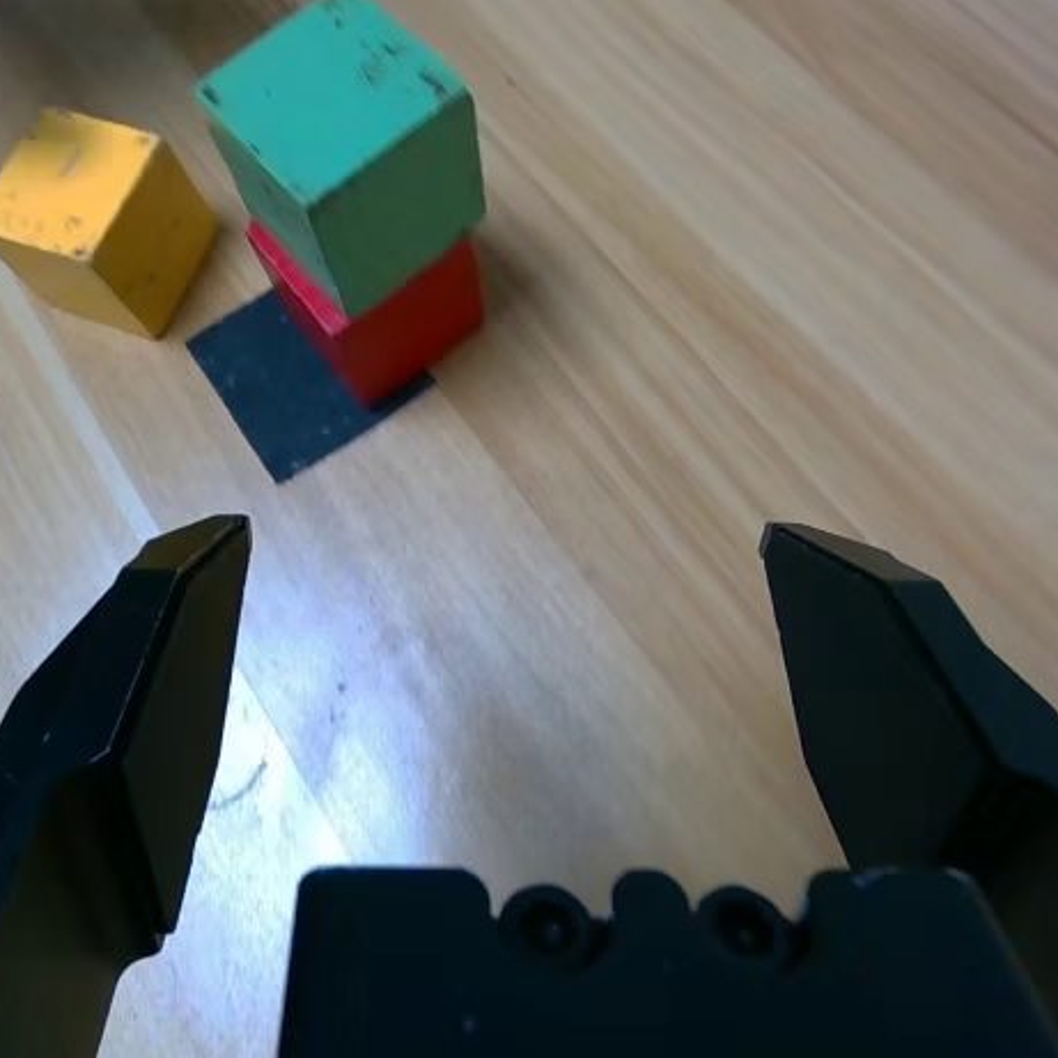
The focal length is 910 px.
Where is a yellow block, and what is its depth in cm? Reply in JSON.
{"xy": [92, 214], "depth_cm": 21.9}
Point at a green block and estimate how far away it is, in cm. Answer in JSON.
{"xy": [343, 127], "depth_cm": 16.7}
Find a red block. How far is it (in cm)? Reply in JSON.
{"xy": [379, 347], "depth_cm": 21.5}
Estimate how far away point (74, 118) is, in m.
0.231
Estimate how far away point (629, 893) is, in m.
0.064
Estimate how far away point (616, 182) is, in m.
0.250
